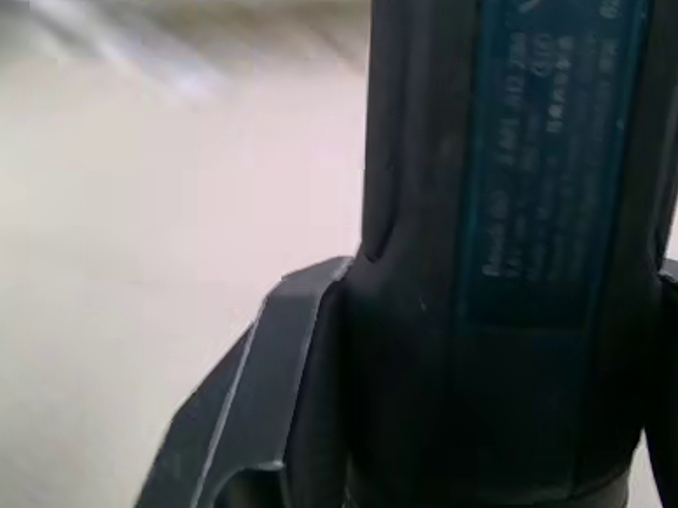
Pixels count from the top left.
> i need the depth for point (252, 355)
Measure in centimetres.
Maybe 6.9 cm.
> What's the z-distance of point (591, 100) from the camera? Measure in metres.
It's about 0.059 m away.
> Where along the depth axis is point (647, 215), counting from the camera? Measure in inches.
I'd say 2.5 in.
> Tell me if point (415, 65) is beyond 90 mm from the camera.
No.
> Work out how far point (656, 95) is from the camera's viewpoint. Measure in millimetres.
Somewhere near 60 mm.
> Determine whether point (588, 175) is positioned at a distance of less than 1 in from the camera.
No.
